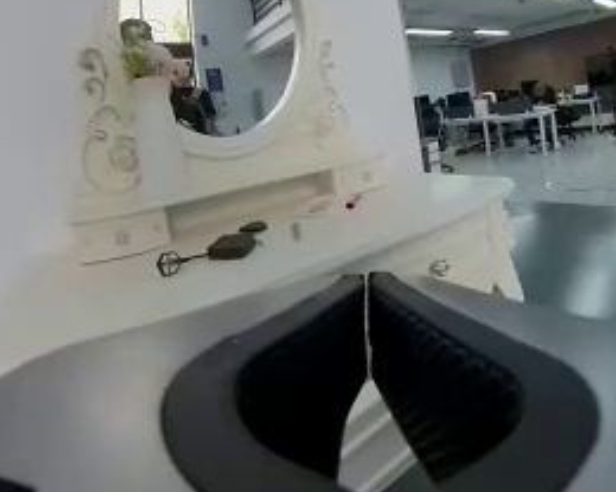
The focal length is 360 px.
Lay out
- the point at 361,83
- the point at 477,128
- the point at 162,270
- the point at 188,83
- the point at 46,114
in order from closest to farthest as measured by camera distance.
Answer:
the point at 162,270 → the point at 46,114 → the point at 188,83 → the point at 361,83 → the point at 477,128

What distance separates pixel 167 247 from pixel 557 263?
225.5 cm

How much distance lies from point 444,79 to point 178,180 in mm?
5338

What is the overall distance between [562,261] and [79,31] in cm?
259.9

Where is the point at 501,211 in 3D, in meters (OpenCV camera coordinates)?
(0.425, -0.055, 0.734)

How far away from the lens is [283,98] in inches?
34.61

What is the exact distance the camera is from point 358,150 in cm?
99.7

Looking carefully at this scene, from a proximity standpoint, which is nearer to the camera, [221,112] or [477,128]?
[221,112]

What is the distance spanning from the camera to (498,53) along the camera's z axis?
484.6 centimetres

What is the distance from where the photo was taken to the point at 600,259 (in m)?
1.897

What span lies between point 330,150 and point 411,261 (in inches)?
17.75

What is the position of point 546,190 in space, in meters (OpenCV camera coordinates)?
(2.579, -0.449, 3.400)

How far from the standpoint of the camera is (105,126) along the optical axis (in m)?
0.691

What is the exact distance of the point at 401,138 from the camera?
1.086m

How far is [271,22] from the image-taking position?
81.6cm

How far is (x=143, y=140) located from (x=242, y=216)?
28.4 cm

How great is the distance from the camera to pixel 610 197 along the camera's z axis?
2.779 meters

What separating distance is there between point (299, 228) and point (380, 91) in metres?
0.577

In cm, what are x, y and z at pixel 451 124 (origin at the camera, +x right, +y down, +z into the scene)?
(228.4, -184.9, 515.3)

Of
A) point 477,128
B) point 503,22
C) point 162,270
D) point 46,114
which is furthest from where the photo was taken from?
point 477,128

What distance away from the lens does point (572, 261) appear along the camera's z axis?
198.3cm

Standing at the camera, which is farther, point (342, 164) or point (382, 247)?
point (342, 164)

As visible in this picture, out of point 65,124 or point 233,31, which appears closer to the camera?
point 65,124
